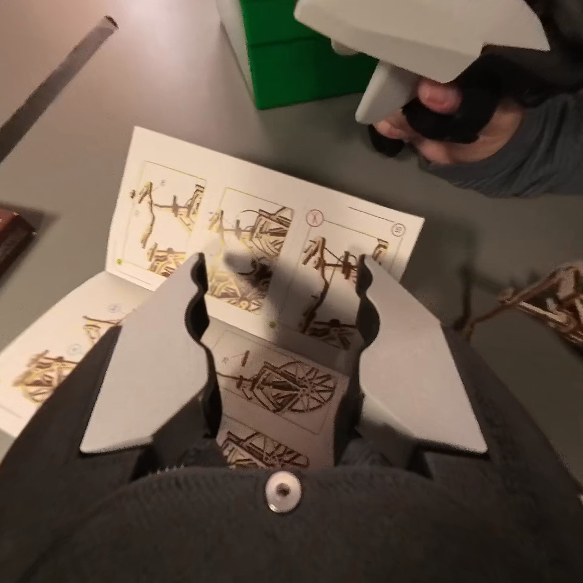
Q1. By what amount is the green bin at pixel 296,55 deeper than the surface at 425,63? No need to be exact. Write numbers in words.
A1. twelve centimetres

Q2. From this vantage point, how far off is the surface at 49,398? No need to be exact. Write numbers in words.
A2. seven centimetres

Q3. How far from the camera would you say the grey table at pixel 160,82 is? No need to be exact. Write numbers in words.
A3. twenty-eight centimetres

